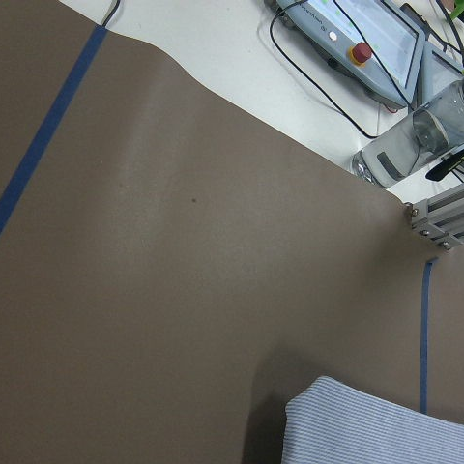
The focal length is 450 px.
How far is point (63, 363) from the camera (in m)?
0.281
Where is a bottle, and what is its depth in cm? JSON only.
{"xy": [460, 113], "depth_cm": 51.7}
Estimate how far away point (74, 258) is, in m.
0.305
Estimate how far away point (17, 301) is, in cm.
27.9
